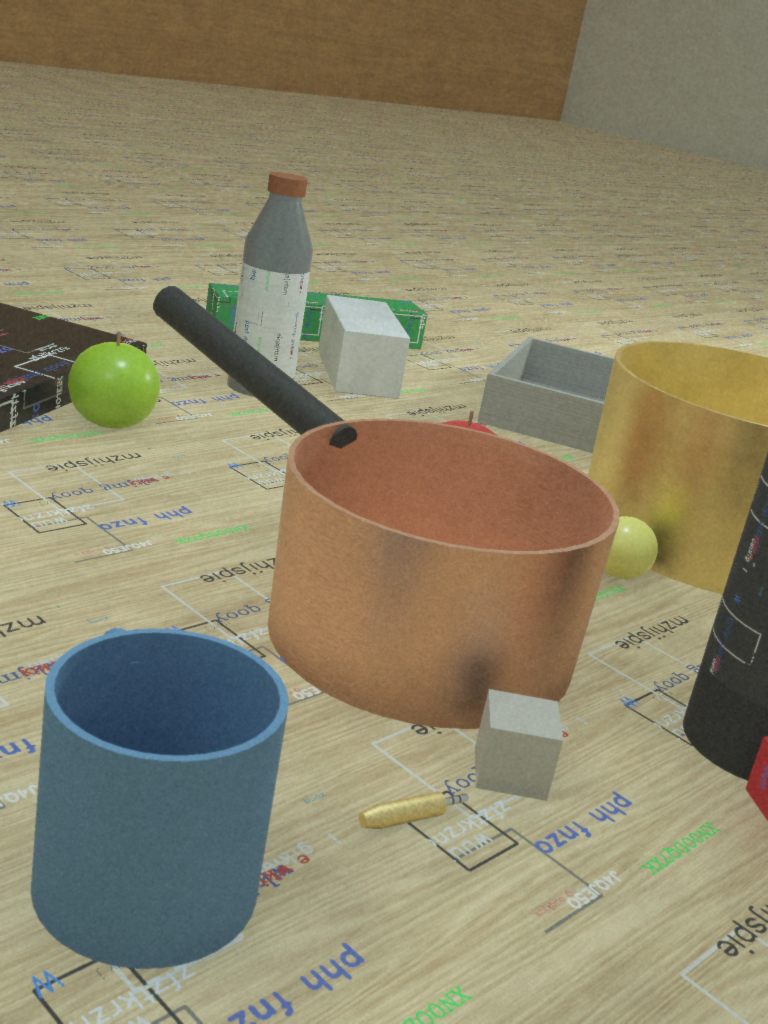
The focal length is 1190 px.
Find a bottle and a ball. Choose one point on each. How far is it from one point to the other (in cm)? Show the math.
Bottle: at (275, 276), depth ≈ 92.9 cm
Ball: at (632, 549), depth ≈ 73.7 cm
Difference in the image plane ≈ 31.6 cm
Depth difference = 92.9 - 73.7 = 19.2 cm
Straight-line distance = sqrt(difference in the image plane^2 + depth difference^2) = sqrt(31.6^2 + 19.2^2) = 37.0 cm
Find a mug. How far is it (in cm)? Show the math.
Pixel: (148, 818)
Edge pixels: (141, 968), (172, 629)
Size in the image = sqrt((172 - 141)^2 + (968 - 629)^2) = 340 px
Actual size ≈ 11.6 cm
Distance from the camera = focal length * actual size / size in the image = 1190 * 11.6 / 340 = 40.6 cm
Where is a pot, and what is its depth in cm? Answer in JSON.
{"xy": [410, 592], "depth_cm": 53.8}
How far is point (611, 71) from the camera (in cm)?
463.3
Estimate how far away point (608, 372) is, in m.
1.118
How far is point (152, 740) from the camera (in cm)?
45.5
